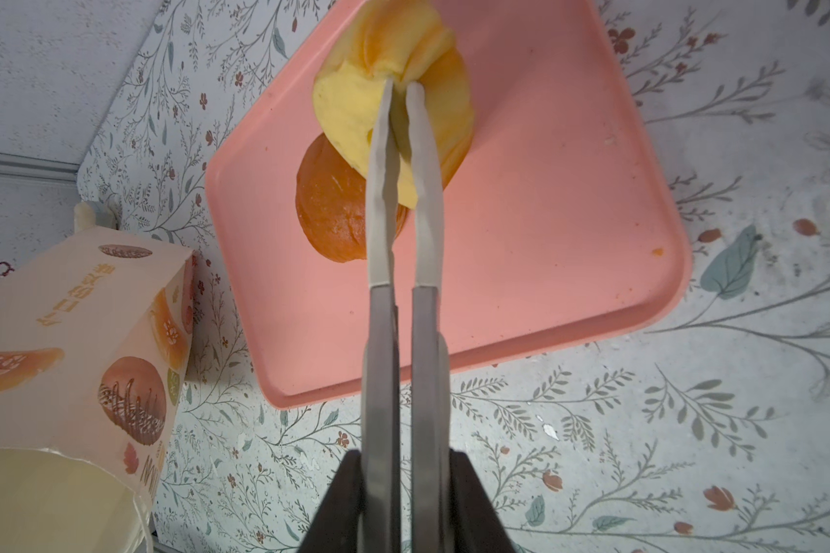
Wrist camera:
**Question:** For avoiding the pink tray @ [568, 258], which lateral direction is correct for the gripper?
**Answer:** left

**Question:** If the robot picked up the paper bag @ [68, 343], which way would it have to carry it in the image to reach the pink tray @ [568, 258], down or up?
**Answer:** up

**Question:** To end up at the round brown bun @ [331, 185], should the paper bag @ [68, 343] be nudged left or right?
**Answer:** right

**Question:** Moving the gripper 24cm ahead, are its fingertips carried past the round brown bun @ [331, 185]? (Y/N)
**Answer:** Y

**Question:** Up or down in the image: which way must the round brown bun @ [331, 185] move to reach the paper bag @ [68, 343]?
**Answer:** down

